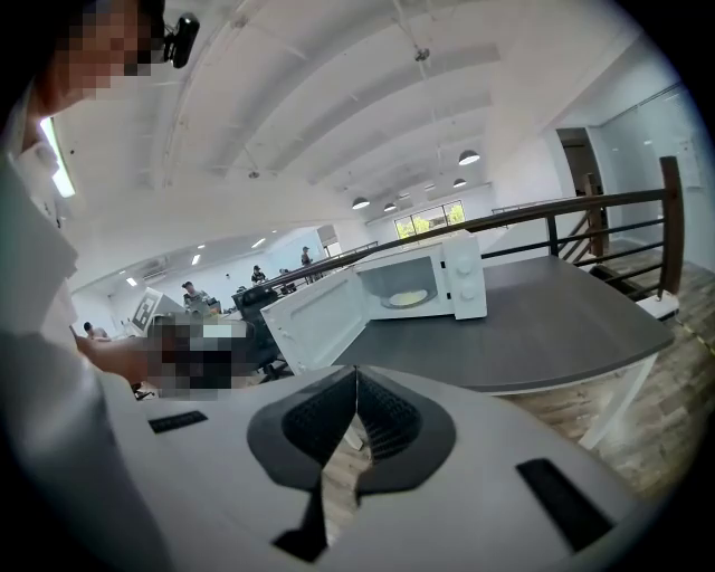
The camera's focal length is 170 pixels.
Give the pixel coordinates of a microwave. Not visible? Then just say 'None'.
425,284
